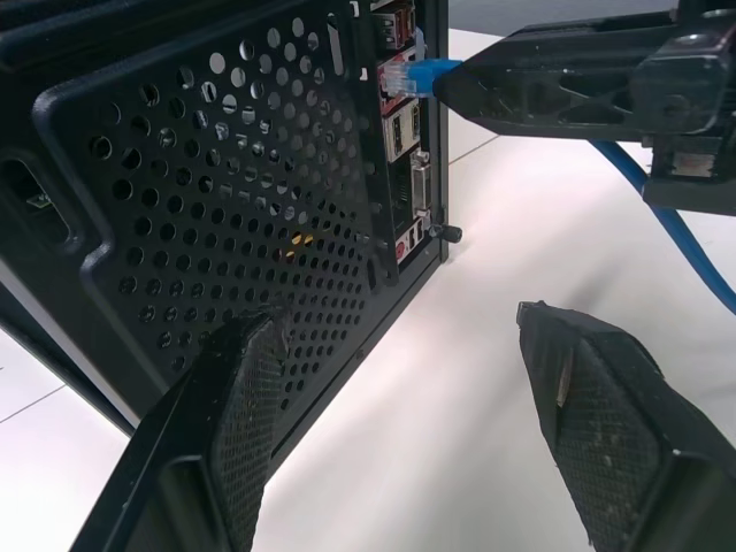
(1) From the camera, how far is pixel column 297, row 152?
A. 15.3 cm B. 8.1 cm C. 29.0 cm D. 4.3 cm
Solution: A
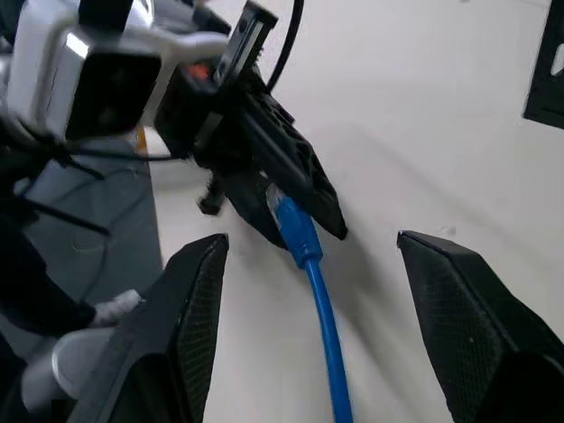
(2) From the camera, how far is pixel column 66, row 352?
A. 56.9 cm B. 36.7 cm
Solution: B
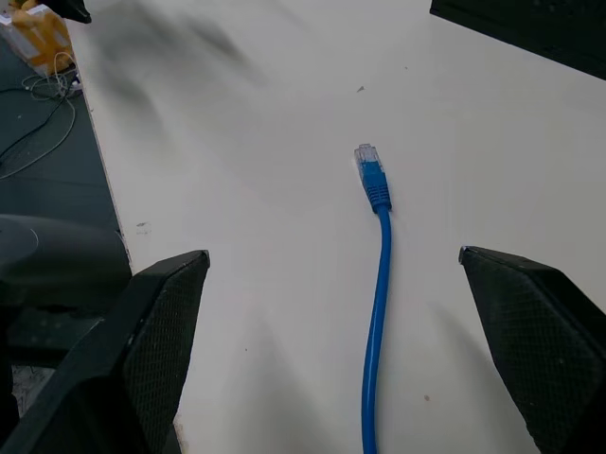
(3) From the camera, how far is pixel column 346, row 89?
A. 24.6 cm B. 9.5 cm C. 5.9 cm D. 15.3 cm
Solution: A
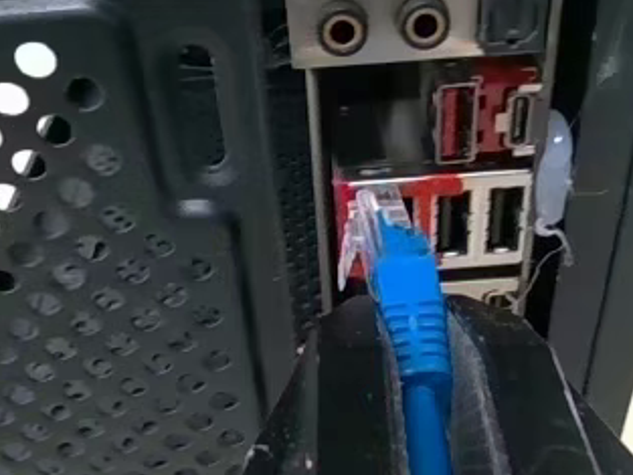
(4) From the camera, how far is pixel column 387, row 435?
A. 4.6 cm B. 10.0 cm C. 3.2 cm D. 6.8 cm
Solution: D
